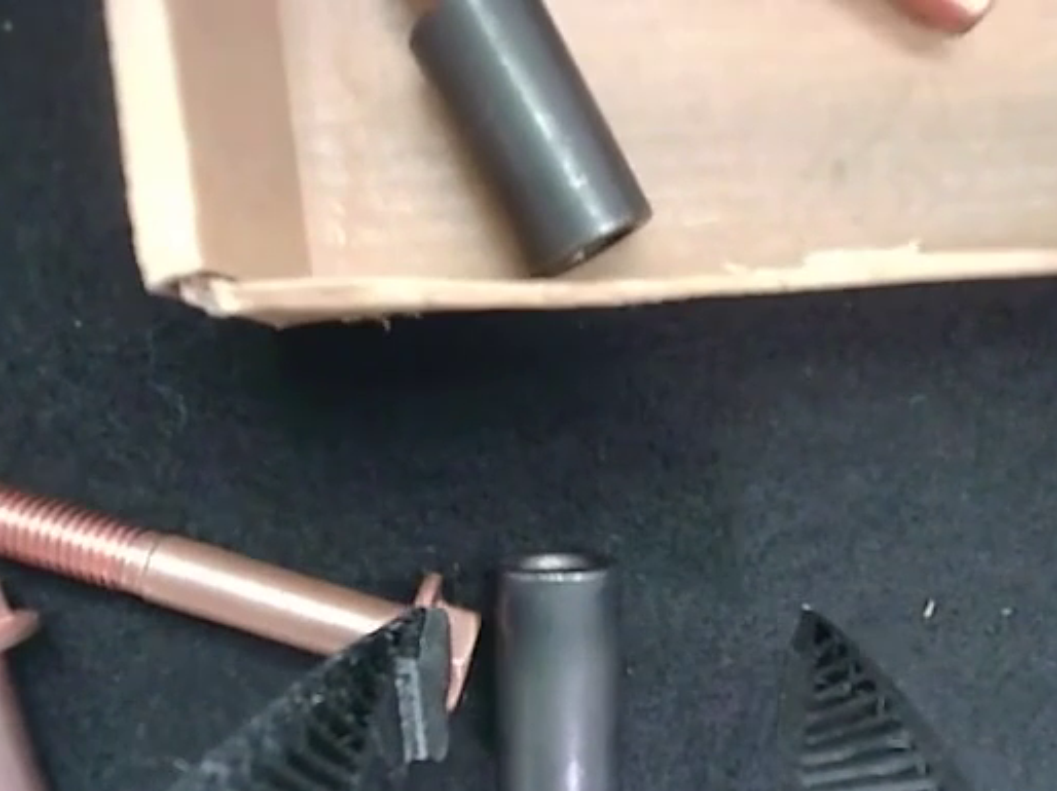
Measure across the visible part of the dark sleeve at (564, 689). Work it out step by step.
Physical size ≈ 1.7 cm
Endpoints: (494, 689), (615, 689)
Apparent size = 615 - 494 = 121 px
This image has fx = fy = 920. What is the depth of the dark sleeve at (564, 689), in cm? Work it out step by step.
Depth = focal length × physical size / apparent size = 920 × 1.7 / 121 = 12.9 cm
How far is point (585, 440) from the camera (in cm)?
12.9
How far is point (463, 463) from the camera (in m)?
0.13
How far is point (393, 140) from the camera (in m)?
0.12
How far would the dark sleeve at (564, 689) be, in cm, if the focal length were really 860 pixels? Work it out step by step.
Depth = focal length × physical size / apparent size = 860 × 1.7 / 121 = 12.1 cm
